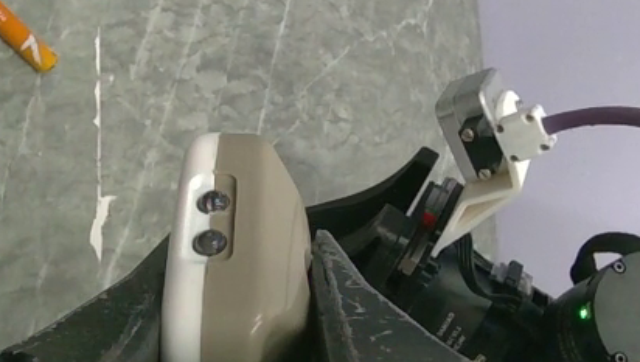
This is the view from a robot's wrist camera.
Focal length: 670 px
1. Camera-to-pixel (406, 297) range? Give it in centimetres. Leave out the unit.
31.8
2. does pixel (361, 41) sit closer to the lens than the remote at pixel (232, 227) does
No.
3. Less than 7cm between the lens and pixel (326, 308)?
No.
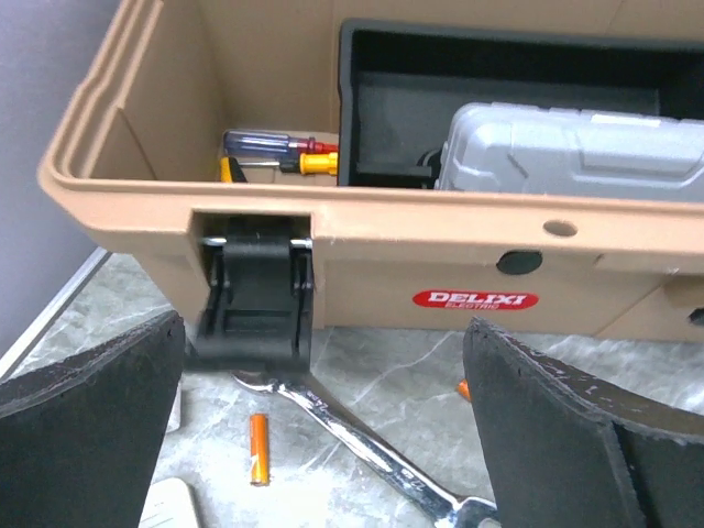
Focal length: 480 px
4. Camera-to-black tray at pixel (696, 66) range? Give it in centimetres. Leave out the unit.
35.6
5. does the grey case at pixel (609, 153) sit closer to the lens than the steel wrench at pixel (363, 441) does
Yes.
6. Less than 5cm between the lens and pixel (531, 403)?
No.
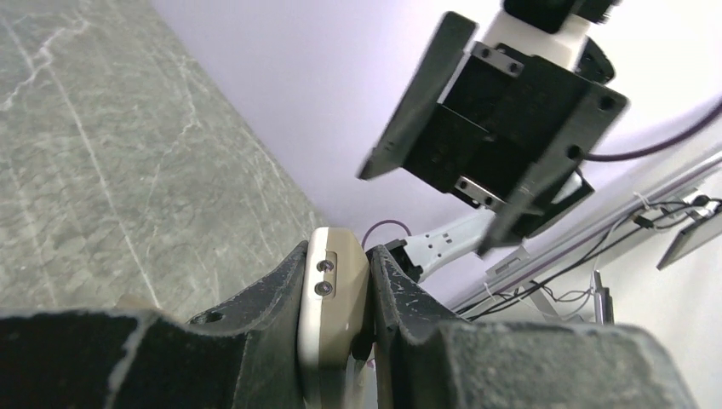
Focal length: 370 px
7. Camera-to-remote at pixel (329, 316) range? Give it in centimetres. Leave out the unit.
10.0
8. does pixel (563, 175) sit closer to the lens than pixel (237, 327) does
No.
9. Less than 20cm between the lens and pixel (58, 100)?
No.
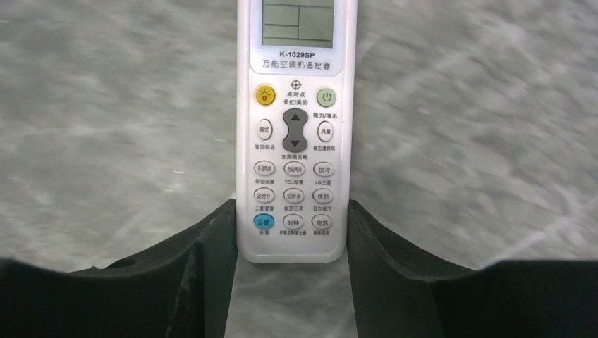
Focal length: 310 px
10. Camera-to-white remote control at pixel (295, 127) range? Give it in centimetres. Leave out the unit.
13.0
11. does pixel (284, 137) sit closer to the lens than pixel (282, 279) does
Yes.
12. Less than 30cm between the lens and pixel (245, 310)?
Yes.
